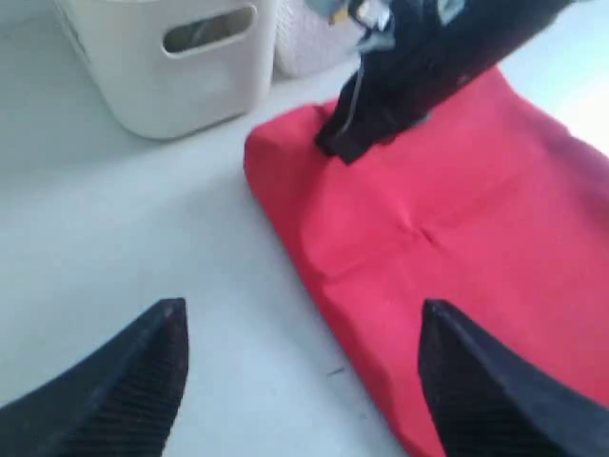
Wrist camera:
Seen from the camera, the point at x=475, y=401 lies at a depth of 87mm.
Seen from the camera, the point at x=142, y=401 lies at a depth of 89mm.
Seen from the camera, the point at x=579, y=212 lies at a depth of 424mm.
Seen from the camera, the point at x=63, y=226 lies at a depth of 370mm.
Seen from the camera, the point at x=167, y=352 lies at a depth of 102mm.
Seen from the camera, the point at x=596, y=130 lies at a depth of 492mm.
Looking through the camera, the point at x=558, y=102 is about 513mm away.
